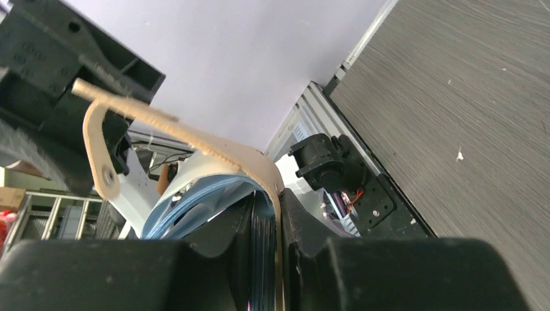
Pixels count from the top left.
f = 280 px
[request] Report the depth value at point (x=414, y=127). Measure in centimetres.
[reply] 46.7 cm.
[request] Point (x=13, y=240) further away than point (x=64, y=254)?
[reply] Yes.
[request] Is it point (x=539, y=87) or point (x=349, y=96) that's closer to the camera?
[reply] Point (x=539, y=87).
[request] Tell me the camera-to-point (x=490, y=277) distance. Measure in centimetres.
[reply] 3.1 cm.
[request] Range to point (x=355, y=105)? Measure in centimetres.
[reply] 59.0 cm.
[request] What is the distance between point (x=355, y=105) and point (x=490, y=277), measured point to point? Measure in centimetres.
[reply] 59.2 cm.
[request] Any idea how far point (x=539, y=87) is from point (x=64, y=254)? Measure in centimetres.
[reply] 47.4 cm.
